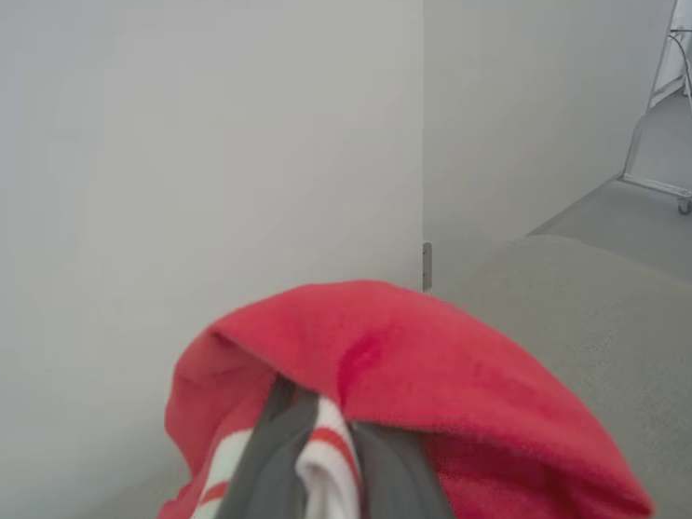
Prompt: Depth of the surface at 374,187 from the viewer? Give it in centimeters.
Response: 61

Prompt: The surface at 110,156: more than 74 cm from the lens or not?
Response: no

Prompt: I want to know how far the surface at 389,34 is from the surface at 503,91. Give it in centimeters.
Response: 27

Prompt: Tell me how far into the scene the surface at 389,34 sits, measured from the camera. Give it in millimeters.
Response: 524

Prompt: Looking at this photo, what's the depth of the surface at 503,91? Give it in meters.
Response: 0.71

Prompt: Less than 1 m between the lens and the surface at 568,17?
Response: yes

